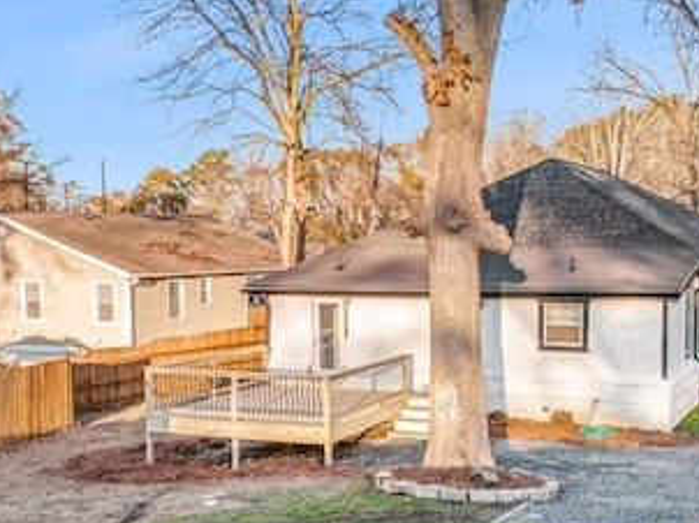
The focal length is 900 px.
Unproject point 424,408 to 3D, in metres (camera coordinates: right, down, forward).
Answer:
(1.32, 2.59, 15.56)

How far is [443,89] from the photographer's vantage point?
35.1 feet

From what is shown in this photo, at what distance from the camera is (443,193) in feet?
35.8

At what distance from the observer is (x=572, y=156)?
53.9m

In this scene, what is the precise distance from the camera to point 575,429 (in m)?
15.2

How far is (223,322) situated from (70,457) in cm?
1588

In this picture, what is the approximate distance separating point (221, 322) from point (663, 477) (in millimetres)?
20879

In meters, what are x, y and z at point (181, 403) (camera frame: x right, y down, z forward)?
(-2.59, 2.22, 13.80)

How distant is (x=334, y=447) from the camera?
1403cm

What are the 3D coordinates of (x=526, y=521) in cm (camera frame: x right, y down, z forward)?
(189, 278, 936)

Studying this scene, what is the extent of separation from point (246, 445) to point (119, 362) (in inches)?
295

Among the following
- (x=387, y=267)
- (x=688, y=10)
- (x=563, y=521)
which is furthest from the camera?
(x=387, y=267)

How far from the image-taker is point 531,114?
5794 cm

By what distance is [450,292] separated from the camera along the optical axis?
1109 centimetres

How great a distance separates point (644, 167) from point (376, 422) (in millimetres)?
39037

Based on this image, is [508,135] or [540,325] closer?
[540,325]

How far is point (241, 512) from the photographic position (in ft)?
33.5

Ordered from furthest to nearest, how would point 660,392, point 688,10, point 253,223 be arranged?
point 253,223 > point 660,392 > point 688,10

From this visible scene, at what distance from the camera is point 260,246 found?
36.1 m

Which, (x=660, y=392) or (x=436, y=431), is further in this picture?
(x=660, y=392)

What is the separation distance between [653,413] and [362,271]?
6.31 m

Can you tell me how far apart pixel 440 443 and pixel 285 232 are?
57.1 feet
